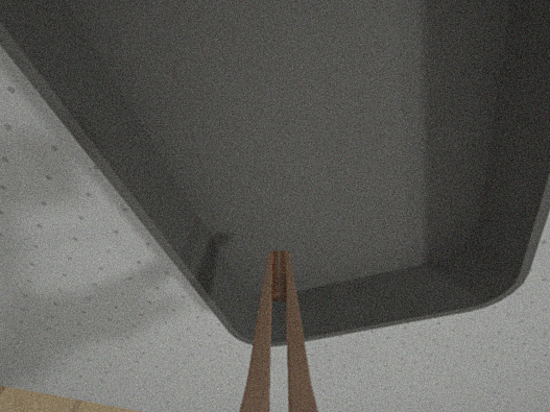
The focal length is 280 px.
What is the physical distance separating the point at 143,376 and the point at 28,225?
20.9 cm

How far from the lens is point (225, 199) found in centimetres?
16.4

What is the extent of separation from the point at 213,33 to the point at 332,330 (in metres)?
0.174

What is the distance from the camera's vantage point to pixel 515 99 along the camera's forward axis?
0.121m

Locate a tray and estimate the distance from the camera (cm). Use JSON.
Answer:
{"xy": [317, 118], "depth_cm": 13.7}

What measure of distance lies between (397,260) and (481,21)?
13.7 cm

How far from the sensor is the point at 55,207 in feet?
0.557

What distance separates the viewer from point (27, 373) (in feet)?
0.960

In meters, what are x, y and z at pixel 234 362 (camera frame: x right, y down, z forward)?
(-0.041, 0.160, 0.283)

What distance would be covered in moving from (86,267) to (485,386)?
437 mm

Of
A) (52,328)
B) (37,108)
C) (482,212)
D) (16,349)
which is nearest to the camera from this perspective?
(37,108)

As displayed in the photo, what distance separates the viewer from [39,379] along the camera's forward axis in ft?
0.984

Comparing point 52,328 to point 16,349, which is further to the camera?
point 16,349

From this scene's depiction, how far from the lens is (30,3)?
3.73 inches

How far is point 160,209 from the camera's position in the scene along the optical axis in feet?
0.437

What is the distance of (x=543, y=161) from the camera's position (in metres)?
0.114

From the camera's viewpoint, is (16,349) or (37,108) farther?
(16,349)

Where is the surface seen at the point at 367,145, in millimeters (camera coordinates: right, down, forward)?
(48, -31, 145)
